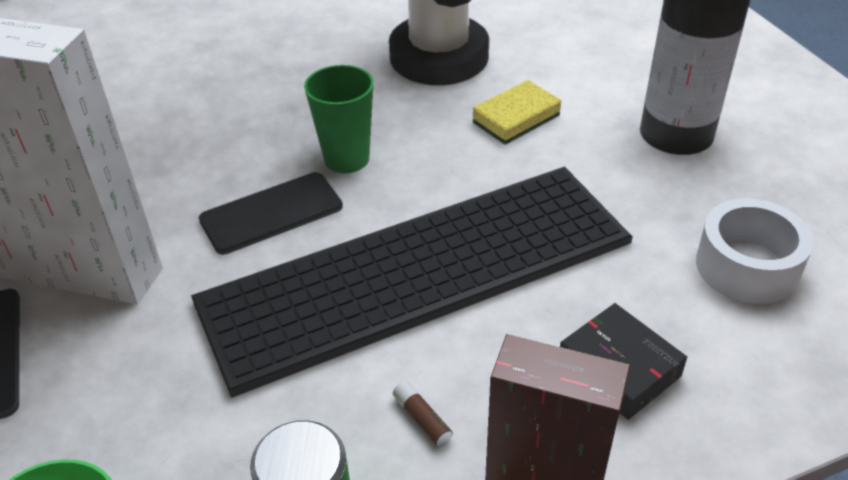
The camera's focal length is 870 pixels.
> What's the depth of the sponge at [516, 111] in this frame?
41.2 inches
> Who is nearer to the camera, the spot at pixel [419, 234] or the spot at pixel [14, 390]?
The spot at pixel [14, 390]
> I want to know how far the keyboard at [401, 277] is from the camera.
34.0 inches
